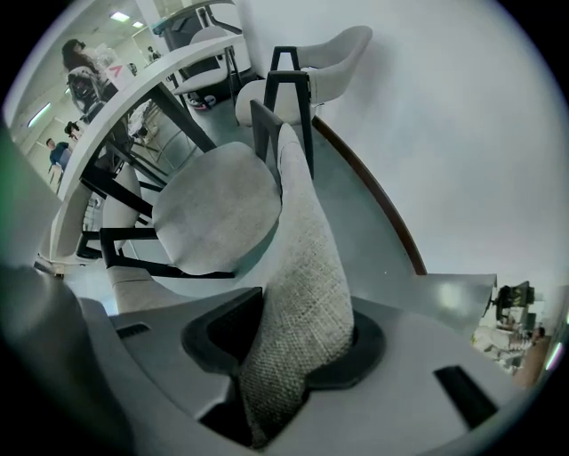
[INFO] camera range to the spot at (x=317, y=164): 889 millimetres
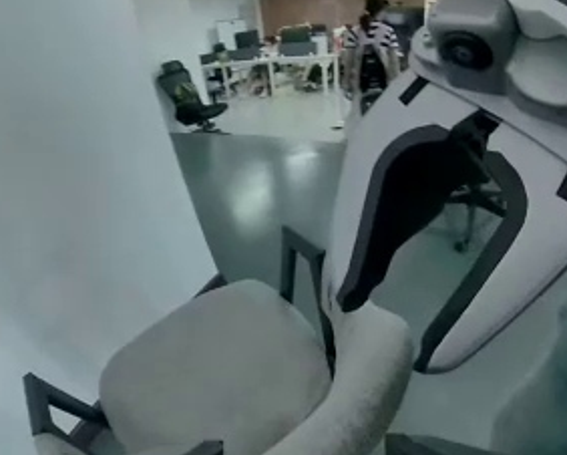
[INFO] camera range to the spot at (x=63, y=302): 719 millimetres
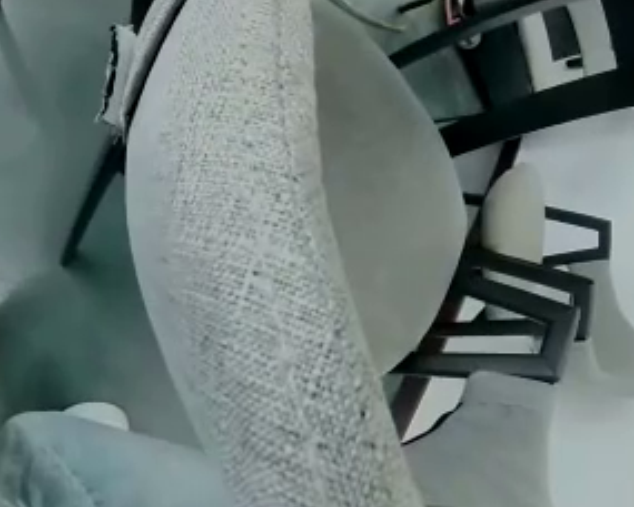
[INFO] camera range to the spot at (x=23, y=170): 470 millimetres
